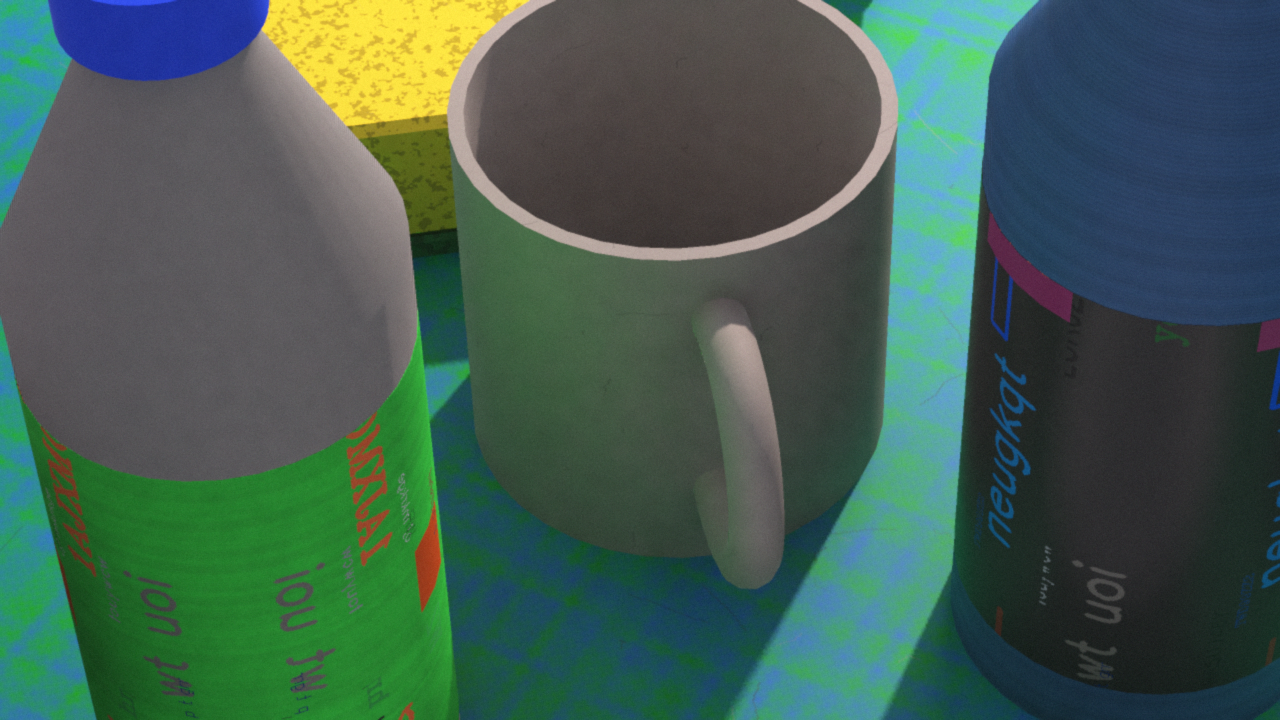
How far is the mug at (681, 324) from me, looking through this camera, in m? 0.542 m
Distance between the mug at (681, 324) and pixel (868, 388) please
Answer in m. 0.058 m
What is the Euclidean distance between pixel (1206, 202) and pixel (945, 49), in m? 0.233 m
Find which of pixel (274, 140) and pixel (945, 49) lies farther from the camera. pixel (945, 49)
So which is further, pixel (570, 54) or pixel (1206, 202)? pixel (570, 54)
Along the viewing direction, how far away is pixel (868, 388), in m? 0.585 m
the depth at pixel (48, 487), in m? 0.473 m
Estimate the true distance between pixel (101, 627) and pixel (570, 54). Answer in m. 0.164 m
